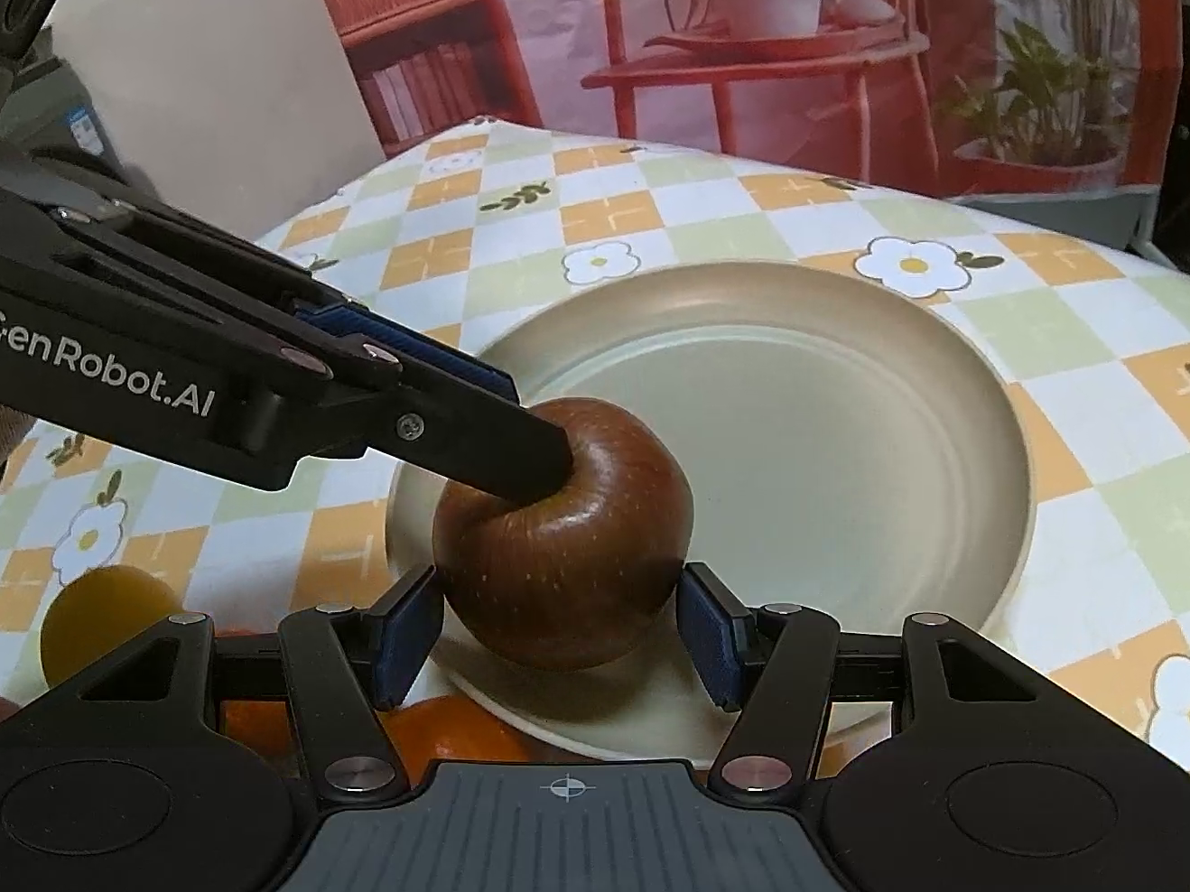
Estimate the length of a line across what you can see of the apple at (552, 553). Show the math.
Actual size ≈ 5.6 cm
Edges: (470, 630), (667, 449)
Size in the image = √((667 - 470)² + (630 - 449)²) = 268 px
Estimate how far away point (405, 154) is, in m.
0.569
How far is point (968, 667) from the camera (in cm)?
7.3
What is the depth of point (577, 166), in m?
0.448
